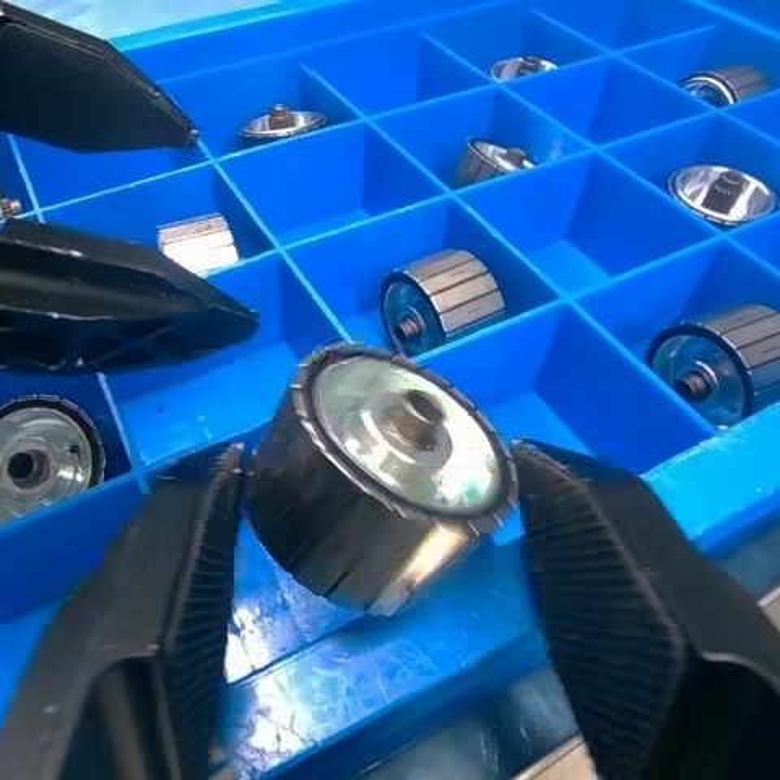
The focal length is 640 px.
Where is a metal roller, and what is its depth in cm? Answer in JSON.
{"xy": [382, 475], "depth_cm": 8.4}
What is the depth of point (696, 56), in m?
0.243
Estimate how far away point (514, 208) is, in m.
0.200
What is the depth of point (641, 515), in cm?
7.5
